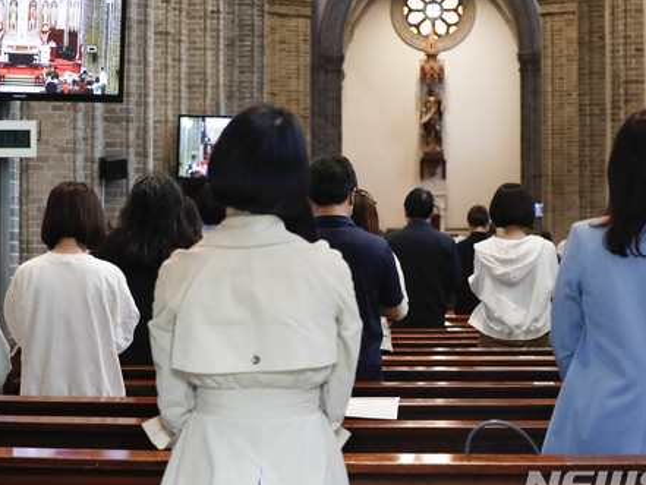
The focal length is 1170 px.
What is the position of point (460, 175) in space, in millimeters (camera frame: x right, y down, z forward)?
(4417, -2166, 37741)

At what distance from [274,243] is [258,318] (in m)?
0.17

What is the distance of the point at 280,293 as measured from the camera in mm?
2590

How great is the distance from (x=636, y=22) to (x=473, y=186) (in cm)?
2085

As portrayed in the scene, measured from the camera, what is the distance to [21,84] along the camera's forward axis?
27.8 feet

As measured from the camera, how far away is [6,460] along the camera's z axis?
10.5ft

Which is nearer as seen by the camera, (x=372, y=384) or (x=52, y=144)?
(x=372, y=384)

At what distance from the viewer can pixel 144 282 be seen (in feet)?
17.5

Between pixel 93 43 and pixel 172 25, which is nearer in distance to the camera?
pixel 93 43

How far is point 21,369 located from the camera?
17.4 ft

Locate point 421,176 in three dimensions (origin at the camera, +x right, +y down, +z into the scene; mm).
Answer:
(3140, -2113, 37595)

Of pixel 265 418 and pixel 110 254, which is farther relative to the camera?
pixel 110 254

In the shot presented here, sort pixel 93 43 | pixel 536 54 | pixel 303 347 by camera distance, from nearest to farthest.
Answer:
pixel 303 347, pixel 93 43, pixel 536 54

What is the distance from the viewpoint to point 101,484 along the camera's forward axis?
3294 mm

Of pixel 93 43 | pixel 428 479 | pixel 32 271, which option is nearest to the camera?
pixel 428 479

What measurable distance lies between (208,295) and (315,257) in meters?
0.25

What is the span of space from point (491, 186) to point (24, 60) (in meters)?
30.5

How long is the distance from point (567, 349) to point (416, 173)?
3458cm

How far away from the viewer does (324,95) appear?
1339 inches

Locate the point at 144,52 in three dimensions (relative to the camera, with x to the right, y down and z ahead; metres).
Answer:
(-2.08, -2.22, 13.50)

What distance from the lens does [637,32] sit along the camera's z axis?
16.8m

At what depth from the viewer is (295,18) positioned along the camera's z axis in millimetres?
27818

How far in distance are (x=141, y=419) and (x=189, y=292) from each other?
156 centimetres
